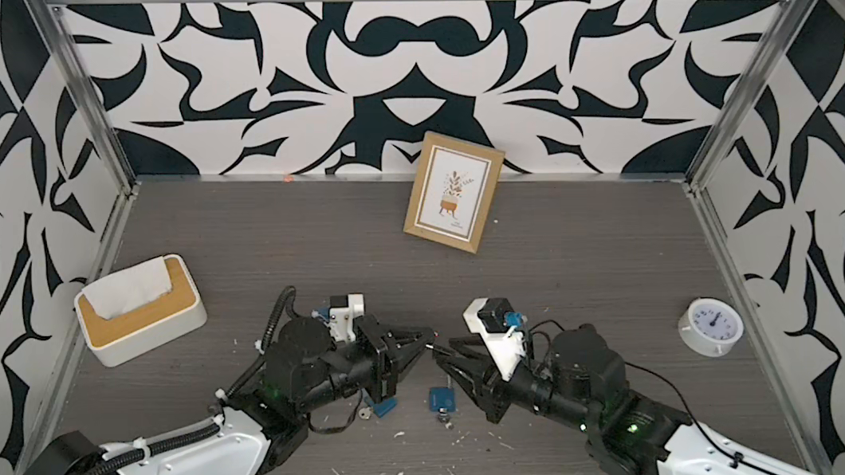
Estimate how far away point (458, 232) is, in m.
1.11
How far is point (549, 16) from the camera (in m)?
1.02
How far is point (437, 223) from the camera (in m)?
1.12
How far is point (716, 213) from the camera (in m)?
1.25
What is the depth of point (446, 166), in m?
1.08
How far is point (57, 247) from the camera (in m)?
1.02
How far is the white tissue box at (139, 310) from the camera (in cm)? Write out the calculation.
True span ~ 13.7 cm
Edges: (121, 272), (157, 348)
Span in pixels = sqrt((157 - 121)**2 + (348 - 272)**2) = 84 px
Focal length ~ 600 px
Depth = focal length * true span / span in pixels = 600 * 13.7 / 84 = 97.9 cm
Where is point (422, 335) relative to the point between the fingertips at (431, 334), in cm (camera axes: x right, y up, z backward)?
-1.3, -0.1, 0.5
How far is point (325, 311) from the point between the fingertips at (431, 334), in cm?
14.3
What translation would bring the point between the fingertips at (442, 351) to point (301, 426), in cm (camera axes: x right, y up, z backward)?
-16.5, -6.2, 11.4
